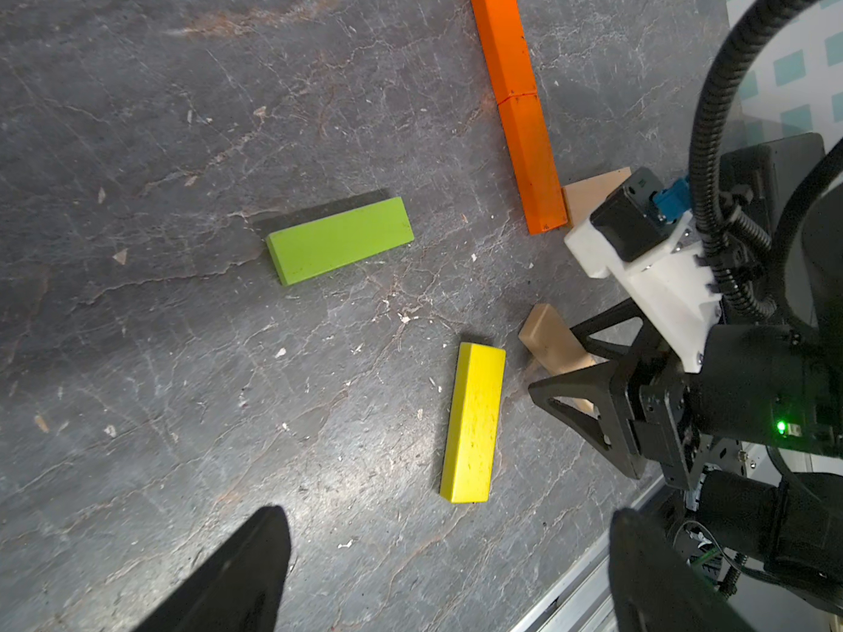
the green block at pixel (332,242) left-right offset: 57 millimeters left
the yellow block at pixel (474,416) offset left or right: 19 millimeters right
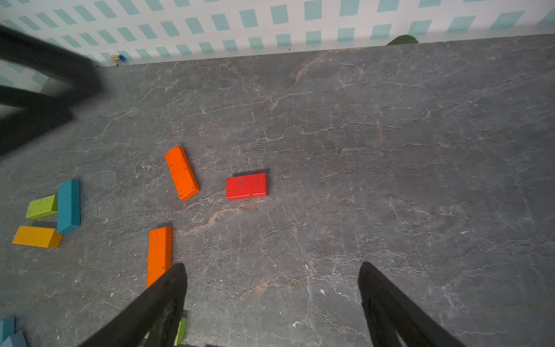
the red block at pixel (245,187) left-right offset: 42 millimeters left
the orange block at pixel (178,163) offset left or right: 164 millimeters left
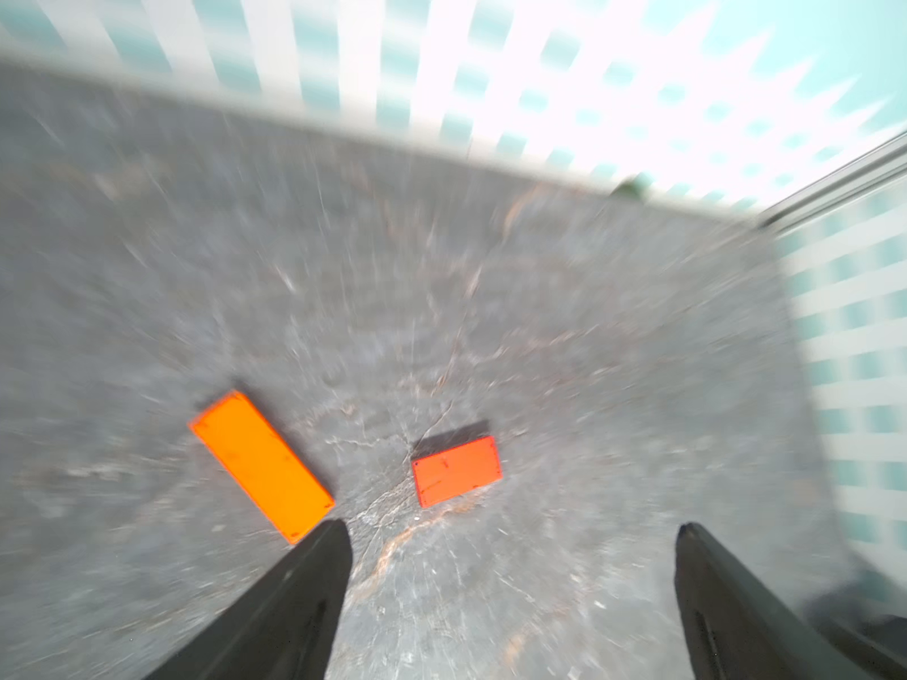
the orange block at pixel (240,437) left-right offset: 166 millimeters left
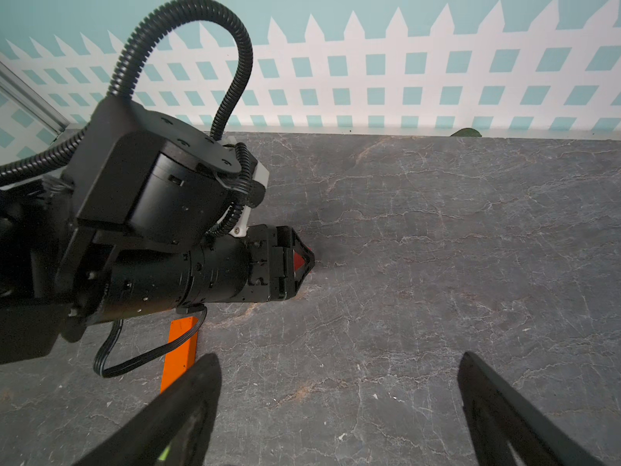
the orange block left-right offset: 187 millimeters left
